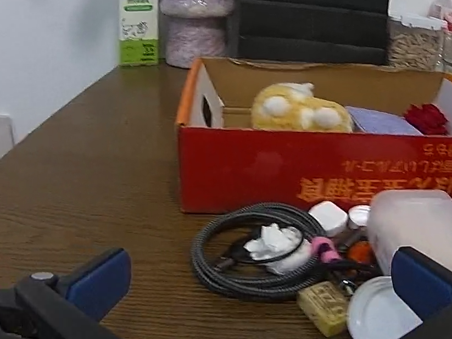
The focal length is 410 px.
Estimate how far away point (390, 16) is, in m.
0.667
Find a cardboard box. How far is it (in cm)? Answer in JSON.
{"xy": [233, 165], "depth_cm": 28.8}
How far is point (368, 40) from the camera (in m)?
0.678
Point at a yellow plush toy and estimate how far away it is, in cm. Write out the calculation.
Pixel: (291, 107)
Endpoints: (252, 105), (345, 108)
Apparent span = sqrt((345 - 252)**2 + (108 - 105)**2) = 93 px
Real span ~ 9.1 cm
Depth = focal length * real span / apparent span = 410 * 9.1 / 93 = 40.1 cm
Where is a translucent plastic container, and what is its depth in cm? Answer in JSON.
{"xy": [428, 222], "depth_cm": 24.4}
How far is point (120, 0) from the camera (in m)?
0.670
